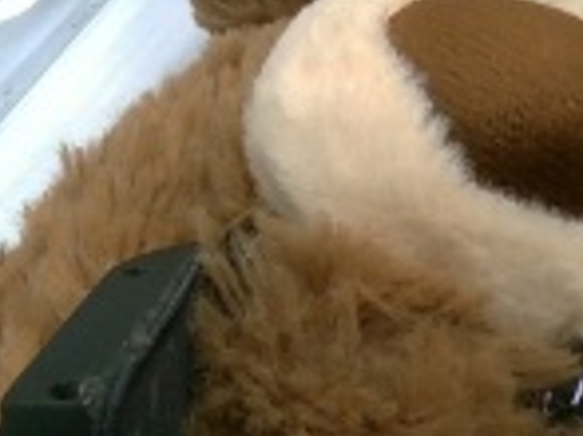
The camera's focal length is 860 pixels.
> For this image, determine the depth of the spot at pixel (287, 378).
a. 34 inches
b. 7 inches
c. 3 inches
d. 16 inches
c
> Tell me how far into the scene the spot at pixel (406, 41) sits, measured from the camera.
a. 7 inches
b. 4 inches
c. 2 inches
b
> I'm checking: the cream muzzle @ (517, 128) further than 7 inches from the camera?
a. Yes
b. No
b
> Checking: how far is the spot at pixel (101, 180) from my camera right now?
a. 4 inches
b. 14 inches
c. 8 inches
a
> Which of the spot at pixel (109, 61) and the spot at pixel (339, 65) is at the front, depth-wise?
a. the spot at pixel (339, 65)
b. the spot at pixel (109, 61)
a
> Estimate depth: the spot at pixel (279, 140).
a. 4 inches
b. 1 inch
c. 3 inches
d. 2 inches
a
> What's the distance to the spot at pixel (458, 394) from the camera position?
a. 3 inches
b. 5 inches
a
